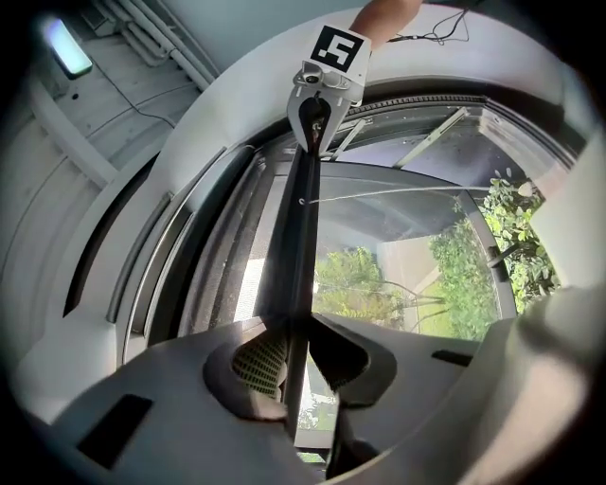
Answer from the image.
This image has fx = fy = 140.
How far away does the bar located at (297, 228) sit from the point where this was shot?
Approximately 134 mm.
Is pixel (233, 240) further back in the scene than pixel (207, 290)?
Yes.
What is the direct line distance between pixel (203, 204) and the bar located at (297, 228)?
Approximately 251 mm.
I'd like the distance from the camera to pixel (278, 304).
Approximately 106 mm.
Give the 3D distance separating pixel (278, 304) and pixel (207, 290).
Approximately 171 mm.
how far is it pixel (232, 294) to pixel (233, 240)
Approximately 106 mm.
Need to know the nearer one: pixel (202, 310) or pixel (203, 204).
Pixel (202, 310).
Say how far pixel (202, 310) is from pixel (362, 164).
Approximately 543 mm.
